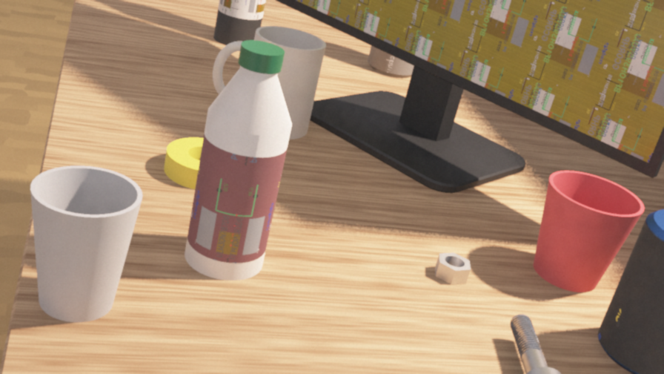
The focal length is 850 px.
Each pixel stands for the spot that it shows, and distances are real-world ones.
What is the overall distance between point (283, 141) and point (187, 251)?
4.54 inches

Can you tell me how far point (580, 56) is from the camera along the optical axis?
79.4 cm

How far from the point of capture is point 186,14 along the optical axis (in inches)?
47.49

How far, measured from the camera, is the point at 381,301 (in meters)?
0.638

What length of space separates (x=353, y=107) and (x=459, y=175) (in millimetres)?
175

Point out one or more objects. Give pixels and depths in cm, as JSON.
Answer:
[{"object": "monitor", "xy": [510, 64], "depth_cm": 84.6}, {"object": "bolt", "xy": [529, 346], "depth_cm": 58.8}, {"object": "nut", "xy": [452, 268], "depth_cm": 67.9}, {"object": "cup", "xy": [582, 229], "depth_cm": 68.4}]

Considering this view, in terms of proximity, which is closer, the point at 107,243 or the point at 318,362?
the point at 107,243

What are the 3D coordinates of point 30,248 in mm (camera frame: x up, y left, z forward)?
(-44, 214, 601)

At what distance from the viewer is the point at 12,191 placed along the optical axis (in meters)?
2.057

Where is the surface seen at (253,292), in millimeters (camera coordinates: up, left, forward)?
(-76, 57, 612)

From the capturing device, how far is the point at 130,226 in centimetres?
52.4

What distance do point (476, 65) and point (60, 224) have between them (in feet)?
1.664

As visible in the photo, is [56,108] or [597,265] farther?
[56,108]

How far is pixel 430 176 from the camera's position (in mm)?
847

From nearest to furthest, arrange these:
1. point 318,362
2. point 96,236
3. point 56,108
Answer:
point 96,236, point 318,362, point 56,108

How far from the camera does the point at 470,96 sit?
114.7 centimetres

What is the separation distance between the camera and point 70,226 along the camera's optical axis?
49.8cm

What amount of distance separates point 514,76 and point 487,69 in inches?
1.28
